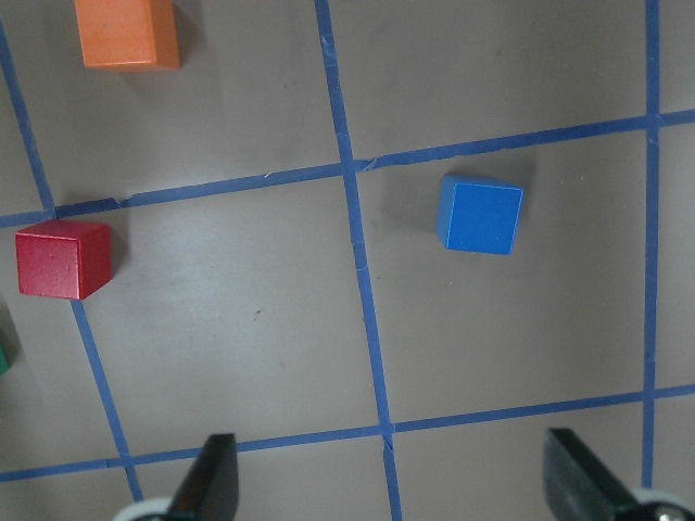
[request] When the red block @ (63, 255) is moved to the blue block @ (479, 208), does it go right or left in the photo?
Options: right | left
[reply] right
[request] So the gripper's too far from the red block @ (63, 255) — which way should it move in the image, up or down?
Options: up | down
[reply] up
